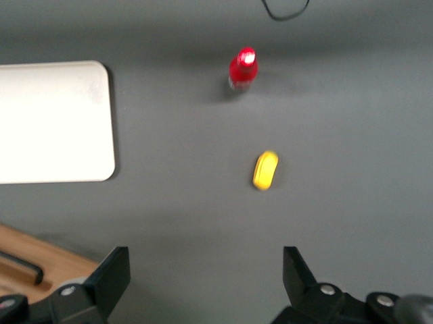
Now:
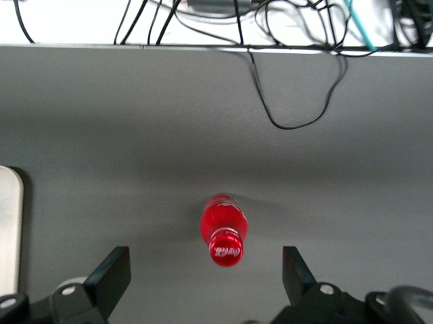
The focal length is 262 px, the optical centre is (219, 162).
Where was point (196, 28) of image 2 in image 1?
out of view
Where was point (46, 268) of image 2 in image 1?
[128, 129]
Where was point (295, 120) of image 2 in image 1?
[287, 14]
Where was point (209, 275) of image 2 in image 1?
[234, 125]
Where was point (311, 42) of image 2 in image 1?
out of view
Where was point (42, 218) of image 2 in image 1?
[122, 96]
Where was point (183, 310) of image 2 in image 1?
[219, 150]
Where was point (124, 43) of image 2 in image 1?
out of view
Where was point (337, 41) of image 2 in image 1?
out of view
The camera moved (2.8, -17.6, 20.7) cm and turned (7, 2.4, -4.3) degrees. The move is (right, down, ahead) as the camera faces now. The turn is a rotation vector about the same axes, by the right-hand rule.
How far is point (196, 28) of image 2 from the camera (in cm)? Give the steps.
In image 1: out of view, so can't triangulate
Depth ≈ 38.6 cm
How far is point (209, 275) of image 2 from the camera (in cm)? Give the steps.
In image 1: (234, 125)
Lens distortion: small
Without the rotation = (234, 125) rotated by (-7, -2.4, 4.3) degrees = (224, 158)
Disparity in y = 158 − 275 = -117 px
Pixels from centre = 158 − 162 = -4 px
Depth = (focal length × move down − pixels from centre × move ahead) ÷ disparity = (262 × (-17.6) − (-4) × 20.7) ÷ (-117) = (-4611.2 − (-82.8)) ÷ (-117) = -4528.4 ÷ (-117) = 38.7 cm
